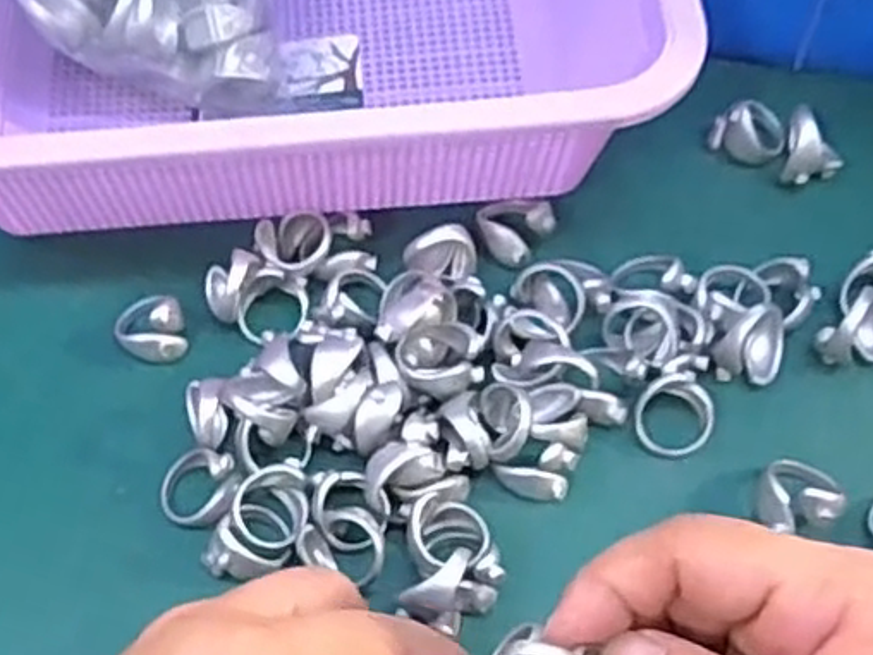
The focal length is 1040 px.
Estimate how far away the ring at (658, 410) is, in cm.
33.4
